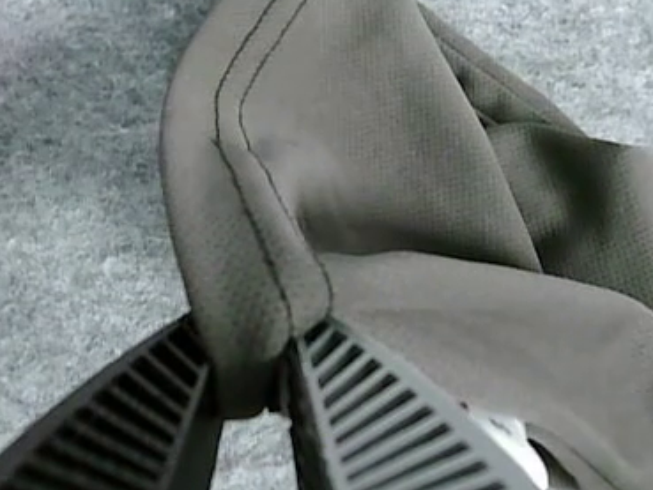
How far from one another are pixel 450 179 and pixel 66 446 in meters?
0.126

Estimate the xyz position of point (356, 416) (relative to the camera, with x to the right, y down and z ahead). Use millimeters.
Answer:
(4, 21, 98)

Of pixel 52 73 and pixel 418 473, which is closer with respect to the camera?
pixel 418 473

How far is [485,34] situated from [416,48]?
0.132 feet

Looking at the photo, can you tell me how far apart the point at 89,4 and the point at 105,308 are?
0.267ft

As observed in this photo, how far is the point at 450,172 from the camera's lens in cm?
19.6

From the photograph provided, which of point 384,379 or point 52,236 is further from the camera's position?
point 52,236

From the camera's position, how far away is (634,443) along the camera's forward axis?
20.1 cm

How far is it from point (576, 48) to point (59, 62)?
14.5 centimetres

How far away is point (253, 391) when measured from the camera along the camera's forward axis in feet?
0.396

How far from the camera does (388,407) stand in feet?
0.327

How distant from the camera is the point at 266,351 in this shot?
0.119 metres

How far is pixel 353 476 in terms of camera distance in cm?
8.9

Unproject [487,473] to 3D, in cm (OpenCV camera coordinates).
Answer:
(1.7, 2.4, 8.9)

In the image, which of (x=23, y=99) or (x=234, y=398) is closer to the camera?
(x=234, y=398)

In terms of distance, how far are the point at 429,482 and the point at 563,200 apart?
0.138 m

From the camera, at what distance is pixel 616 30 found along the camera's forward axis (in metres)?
0.235

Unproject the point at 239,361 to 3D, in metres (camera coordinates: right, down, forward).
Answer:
(-0.013, 0.017, 0.119)

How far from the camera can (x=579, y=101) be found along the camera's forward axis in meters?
0.230

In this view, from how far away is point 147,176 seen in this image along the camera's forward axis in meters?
0.210
